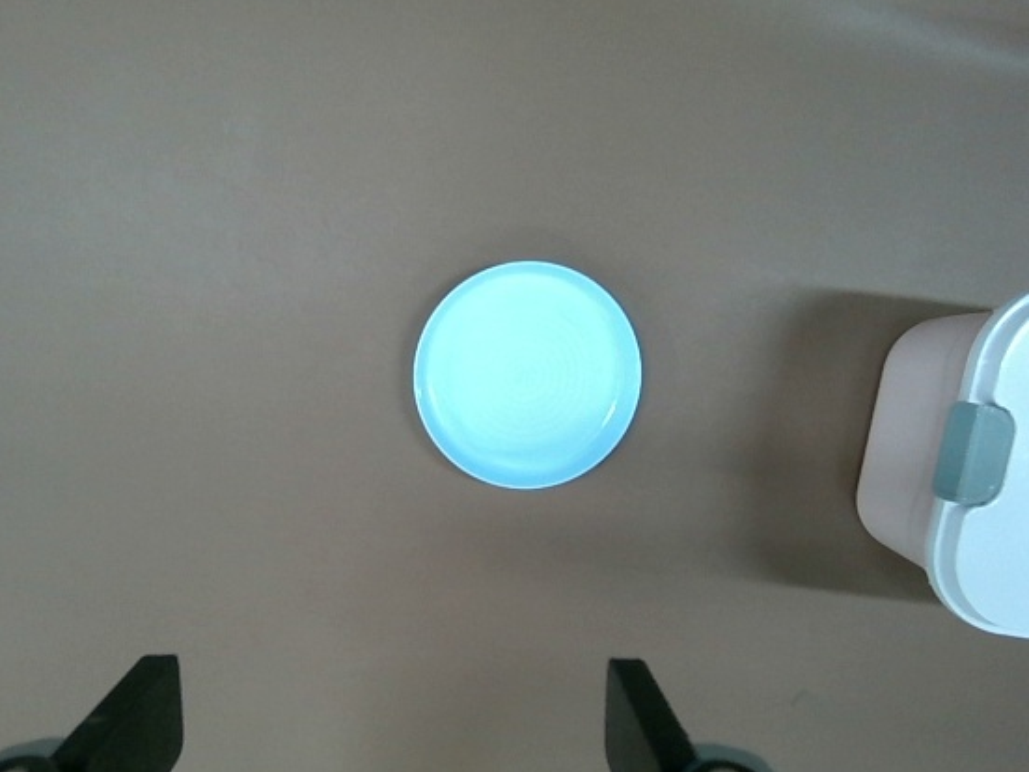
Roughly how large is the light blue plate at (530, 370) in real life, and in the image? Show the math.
Real size: about 18.4 cm
Edges: (527, 261), (527, 487)
Size in pixels = 487 - 261 = 226 px
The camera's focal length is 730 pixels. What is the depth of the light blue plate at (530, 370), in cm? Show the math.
Depth = focal length * real size / size in pixels = 730 * 18.4 / 226 = 59.4 cm
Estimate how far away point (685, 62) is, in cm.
57.2
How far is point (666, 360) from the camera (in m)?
0.606
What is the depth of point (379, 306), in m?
0.596
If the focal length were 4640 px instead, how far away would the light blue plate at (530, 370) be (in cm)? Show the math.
Depth = focal length * real size / size in pixels = 4640 * 18.4 / 226 = 377.8 cm
